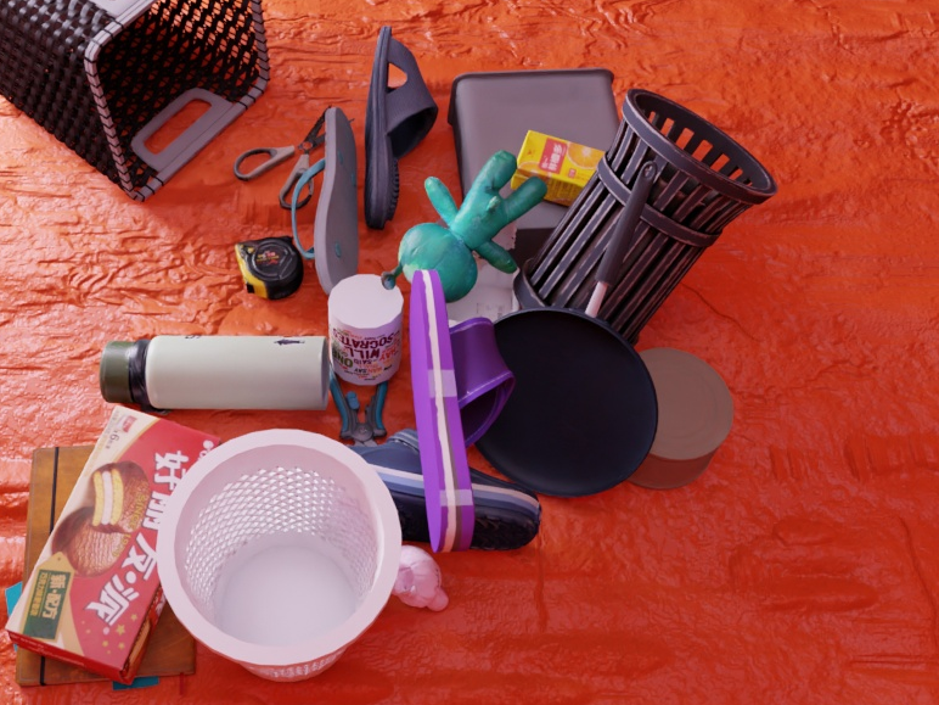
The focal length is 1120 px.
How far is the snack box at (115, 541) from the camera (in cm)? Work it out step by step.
Edges: (157, 417), (67, 662)
Real span across the line of sight: about 24.5 cm
Span in pixels = sqrt((157 - 67)^2 + (662 - 417)^2) = 261 px
Depth = focal length * real span / span in pixels = 1120 * 24.5 / 261 = 105.1 cm
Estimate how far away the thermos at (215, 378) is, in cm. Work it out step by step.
Edges: (99, 372), (330, 372)
Real span across the line of sight: about 23.7 cm
Span in pixels = 330 - 99 = 231 px
Depth = focal length * real span / span in pixels = 1120 * 23.7 / 231 = 114.9 cm
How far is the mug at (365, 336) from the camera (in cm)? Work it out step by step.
Edges: (365, 273), (365, 385)
Real span across the line of sight: about 11.6 cm
Span in pixels = 385 - 273 = 112 px
Depth = focal length * real span / span in pixels = 1120 * 11.6 / 112 = 116.0 cm
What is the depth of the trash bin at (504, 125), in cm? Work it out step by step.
Edges: (522, 70), (522, 263)
Real span across the line of sight: about 22.1 cm
Span in pixels = 263 - 70 = 193 px
Depth = focal length * real span / span in pixels = 1120 * 22.1 / 193 = 128.2 cm
